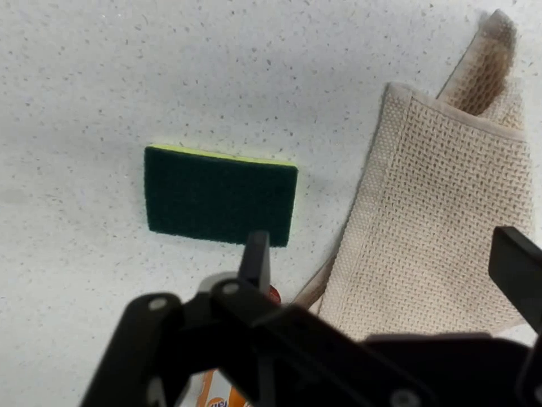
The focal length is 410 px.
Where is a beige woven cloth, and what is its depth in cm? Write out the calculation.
Position in the image: (446, 178)
Edges: (371, 151), (531, 220)
Size in the image = sqrt((531 - 371)^2 + (220 - 151)^2) = 174 px
Physical size ≈ 12.1 cm
Depth = focal length * physical size / size in the image = 410 * 12.1 / 174 = 28.5 cm
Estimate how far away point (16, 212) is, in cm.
33.6
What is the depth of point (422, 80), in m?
0.278
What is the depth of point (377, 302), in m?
0.352
